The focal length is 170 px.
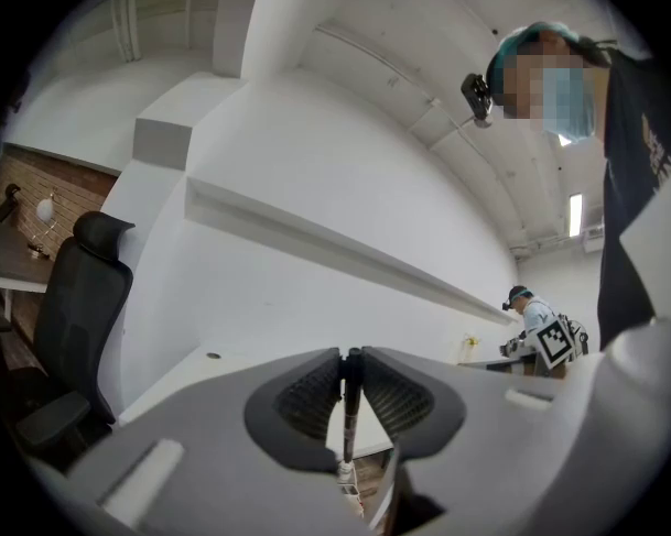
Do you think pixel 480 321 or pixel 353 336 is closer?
pixel 353 336

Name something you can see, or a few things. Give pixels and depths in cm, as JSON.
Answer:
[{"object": "dark marker", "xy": [347, 413], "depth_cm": 10.3}]

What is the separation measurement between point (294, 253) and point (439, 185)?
1571 millimetres

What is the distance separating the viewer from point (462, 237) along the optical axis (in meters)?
1.397

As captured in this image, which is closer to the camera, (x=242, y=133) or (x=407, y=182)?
(x=242, y=133)

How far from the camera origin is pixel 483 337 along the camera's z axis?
1583mm

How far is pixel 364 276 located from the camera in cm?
104.5

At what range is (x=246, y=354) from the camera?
0.707 metres

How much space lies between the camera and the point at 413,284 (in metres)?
1.206

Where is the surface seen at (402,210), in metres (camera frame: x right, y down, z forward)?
(0.469, -0.405, 1.079)

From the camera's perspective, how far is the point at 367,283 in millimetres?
1046

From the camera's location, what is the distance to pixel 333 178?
35.30 inches

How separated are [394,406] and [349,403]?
0.153 feet

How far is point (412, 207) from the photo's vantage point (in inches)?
44.63

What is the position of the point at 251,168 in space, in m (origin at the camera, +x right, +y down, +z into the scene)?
(-0.423, -0.496, 0.717)

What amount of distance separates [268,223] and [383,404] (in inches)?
37.11

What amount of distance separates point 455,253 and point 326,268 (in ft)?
3.836

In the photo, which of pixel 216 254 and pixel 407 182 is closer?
pixel 216 254
